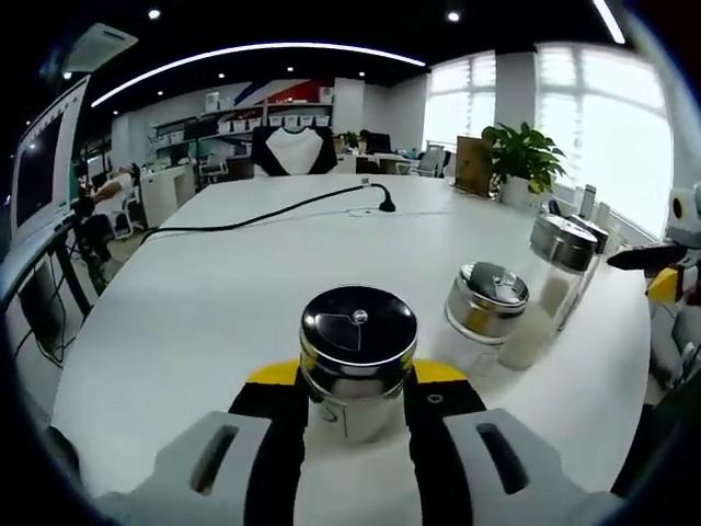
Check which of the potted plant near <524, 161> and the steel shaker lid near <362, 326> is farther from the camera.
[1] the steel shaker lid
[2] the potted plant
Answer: 2
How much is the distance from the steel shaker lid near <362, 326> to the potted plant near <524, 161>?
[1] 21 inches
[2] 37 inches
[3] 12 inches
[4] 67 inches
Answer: 2
